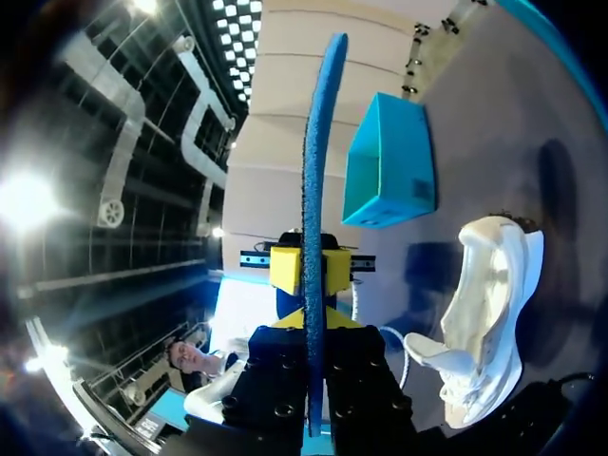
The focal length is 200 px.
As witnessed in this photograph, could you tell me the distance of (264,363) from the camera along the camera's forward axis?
0.063 meters

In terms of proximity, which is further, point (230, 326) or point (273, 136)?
point (273, 136)

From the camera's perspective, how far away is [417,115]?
40.4cm

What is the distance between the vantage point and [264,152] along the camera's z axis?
182.4 centimetres

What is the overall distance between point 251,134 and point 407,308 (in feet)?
6.984

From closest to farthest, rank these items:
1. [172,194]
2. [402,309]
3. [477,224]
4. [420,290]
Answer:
[477,224], [420,290], [402,309], [172,194]

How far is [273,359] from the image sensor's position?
64 mm

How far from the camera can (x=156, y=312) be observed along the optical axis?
3.557m

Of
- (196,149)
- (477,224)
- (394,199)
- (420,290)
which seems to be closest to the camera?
(477,224)

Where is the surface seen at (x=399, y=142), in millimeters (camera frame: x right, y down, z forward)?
(182, -204, 387)

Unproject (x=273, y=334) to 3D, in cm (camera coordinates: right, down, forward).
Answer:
(-1.7, 3.8, 6.7)

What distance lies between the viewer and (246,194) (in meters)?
1.850

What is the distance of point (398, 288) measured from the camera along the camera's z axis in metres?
0.511

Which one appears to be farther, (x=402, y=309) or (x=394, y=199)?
(x=402, y=309)

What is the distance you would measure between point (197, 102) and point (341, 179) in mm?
4697

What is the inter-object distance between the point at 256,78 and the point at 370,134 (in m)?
2.047

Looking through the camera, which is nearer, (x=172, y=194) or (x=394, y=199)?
(x=394, y=199)

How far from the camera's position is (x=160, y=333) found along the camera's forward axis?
11.690 ft

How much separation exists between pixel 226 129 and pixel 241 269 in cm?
503.9

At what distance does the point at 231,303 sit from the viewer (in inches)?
69.51

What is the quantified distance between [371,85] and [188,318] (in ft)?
23.106

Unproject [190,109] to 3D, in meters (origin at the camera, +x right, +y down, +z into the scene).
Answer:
(-3.168, -3.083, 3.516)

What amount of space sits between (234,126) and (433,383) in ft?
21.599
